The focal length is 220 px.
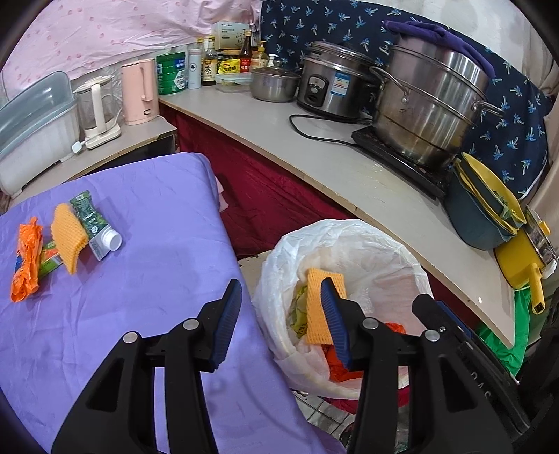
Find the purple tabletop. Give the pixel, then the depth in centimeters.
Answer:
(147,265), 25.2 centimeters

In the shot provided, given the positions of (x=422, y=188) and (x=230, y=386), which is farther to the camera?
(x=422, y=188)

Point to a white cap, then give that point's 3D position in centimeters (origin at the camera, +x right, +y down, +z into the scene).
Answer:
(113, 240), at (-23.1, 1.8, 23.1)

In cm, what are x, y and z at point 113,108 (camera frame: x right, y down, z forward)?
(-60.0, -42.8, 50.9)

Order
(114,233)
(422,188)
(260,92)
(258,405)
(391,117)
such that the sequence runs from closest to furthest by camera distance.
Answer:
(258,405) → (114,233) → (391,117) → (422,188) → (260,92)

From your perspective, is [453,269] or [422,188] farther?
[422,188]

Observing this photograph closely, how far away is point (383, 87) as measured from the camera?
0.398 metres

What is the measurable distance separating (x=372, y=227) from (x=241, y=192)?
0.485 meters

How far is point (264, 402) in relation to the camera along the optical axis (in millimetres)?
174

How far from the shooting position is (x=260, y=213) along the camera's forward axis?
0.700m

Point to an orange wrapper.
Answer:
(26, 258)

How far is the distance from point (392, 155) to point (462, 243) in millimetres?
262

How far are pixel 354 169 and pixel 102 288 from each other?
50.4 centimetres

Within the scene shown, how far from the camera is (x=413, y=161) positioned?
1.436 feet

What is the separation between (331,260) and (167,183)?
0.335 m

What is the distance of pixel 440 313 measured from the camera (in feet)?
0.368

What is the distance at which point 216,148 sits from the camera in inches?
26.02

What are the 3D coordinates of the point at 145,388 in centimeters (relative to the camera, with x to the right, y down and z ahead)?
(-4.8, 5.8, 4.9)

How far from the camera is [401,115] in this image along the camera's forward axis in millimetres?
380

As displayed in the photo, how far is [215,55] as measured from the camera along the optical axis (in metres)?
0.701

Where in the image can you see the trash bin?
[276, 279]
